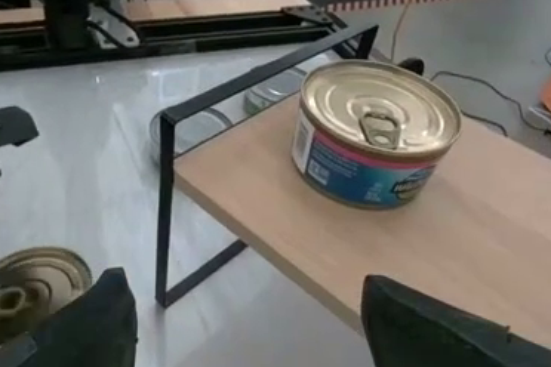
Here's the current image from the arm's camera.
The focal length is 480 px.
From the end effector fingertips to the gold-lidded tin at (378,117) it is 0.180 m.
